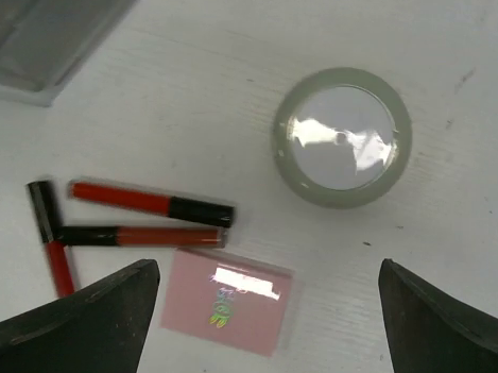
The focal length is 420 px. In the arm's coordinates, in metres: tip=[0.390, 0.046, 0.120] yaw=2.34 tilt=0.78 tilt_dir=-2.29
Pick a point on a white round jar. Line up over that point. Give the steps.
White round jar: pixel (342, 137)
Spot straight below the gripper: (289, 232)
Error right in the picture ≈ 0.029 m
Error up in the picture ≈ 0.054 m
Picture right, in the arm's axes = (cos(yaw), sin(yaw)) = (cos(2.34), sin(2.34)) = (-0.696, 0.718)
Picture up, in the arm's axes = (-sin(yaw), cos(yaw)) = (-0.718, -0.696)
Move = error right × picture right + error up × picture up = 0.029 × (-0.696, 0.718) + 0.054 × (-0.718, -0.696) = (-0.059, -0.017) m
New position = tip + move = (0.390, 0.046) + (-0.059, -0.017) = (0.331, 0.029) m
Length of the move = √((-0.059)² + (-0.017)²) = 0.061 m
Already lined up (within 0.02 m)? 0.061 ≥ 0.02, so no
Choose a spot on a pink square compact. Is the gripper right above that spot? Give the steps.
Pink square compact: pixel (227, 301)
Spot straight below the gripper: (289, 232)
Error right in the picture ≈ -0.038 m
Error up in the picture ≈ -0.042 m
Picture right, in the arm's axes = (cos(yaw), sin(yaw)) = (cos(2.34), sin(2.34)) = (-0.696, 0.718)
Picture up, in the arm's axes = (-sin(yaw), cos(yaw)) = (-0.718, -0.696)
Move = error right × picture right + error up × picture up = -0.038 × (-0.696, 0.718) + (-0.042) × (-0.718, -0.696) = (0.057, 0.002) m
New position = tip + move = (0.390, 0.046) + (0.057, 0.002) = (0.447, 0.048) m
Length of the move = √(0.057² + 0.002²) = 0.057 m
Lined up (within 0.02 m)? 0.057 ≥ 0.02, so no
